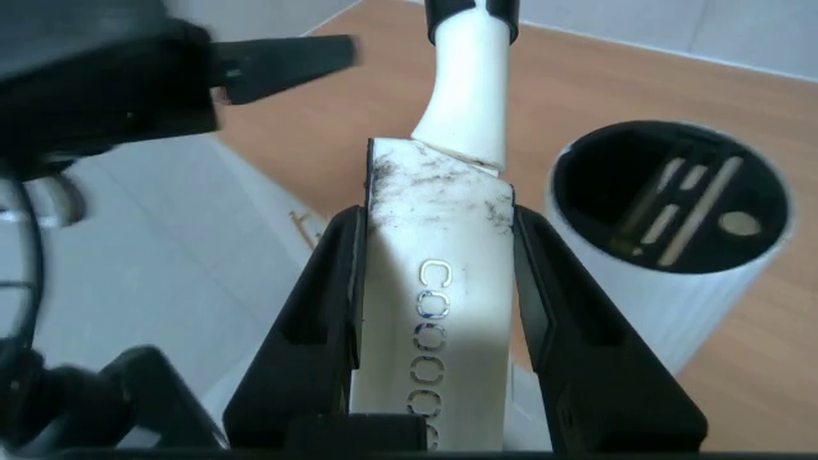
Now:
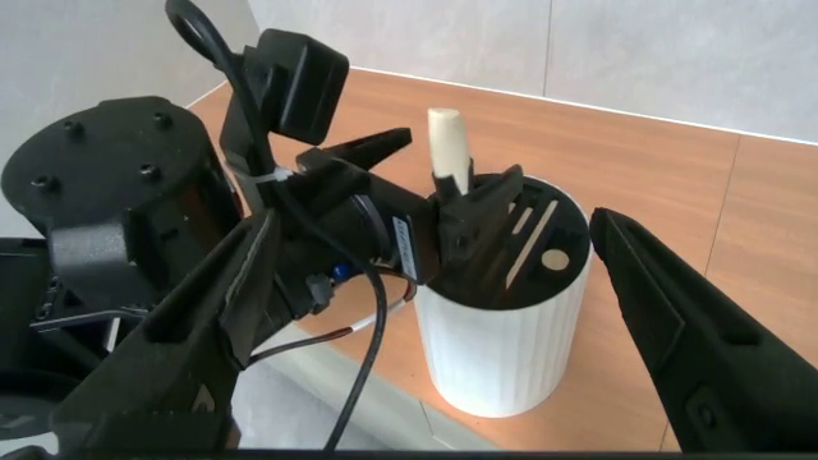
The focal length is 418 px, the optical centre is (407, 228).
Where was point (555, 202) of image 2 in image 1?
[738, 159]
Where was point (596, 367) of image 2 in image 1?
[748, 360]
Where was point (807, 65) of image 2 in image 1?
out of view
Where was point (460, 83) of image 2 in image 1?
[587, 34]
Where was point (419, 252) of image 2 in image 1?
moved
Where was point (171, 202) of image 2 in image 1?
moved
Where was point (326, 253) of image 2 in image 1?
moved
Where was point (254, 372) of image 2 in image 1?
hidden
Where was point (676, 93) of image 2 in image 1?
out of view
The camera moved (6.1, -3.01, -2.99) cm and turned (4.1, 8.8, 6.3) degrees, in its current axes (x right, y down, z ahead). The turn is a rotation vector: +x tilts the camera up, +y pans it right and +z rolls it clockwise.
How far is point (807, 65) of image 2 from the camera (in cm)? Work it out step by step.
In image 1: out of view, so can't triangulate
Estimated depth: about 52.4 cm
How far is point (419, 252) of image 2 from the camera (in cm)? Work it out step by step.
In image 1: it moved, so can't triangulate
Estimated depth: about 25.4 cm
